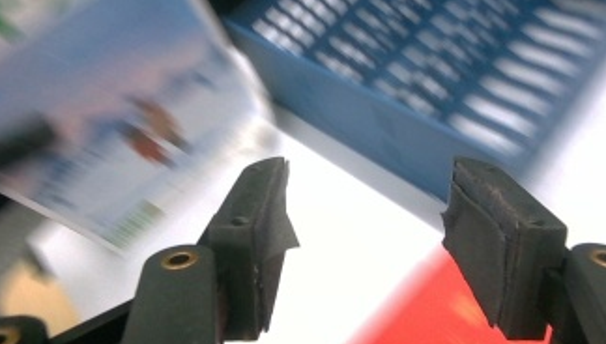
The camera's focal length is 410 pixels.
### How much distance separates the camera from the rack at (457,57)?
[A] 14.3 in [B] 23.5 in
A

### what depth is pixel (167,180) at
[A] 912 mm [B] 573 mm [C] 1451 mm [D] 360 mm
D

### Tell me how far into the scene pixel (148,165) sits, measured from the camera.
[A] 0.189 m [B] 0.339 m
B

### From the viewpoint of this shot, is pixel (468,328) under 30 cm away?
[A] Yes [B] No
A

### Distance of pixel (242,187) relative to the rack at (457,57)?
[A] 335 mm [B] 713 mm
A

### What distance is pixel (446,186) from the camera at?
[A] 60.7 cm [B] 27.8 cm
B

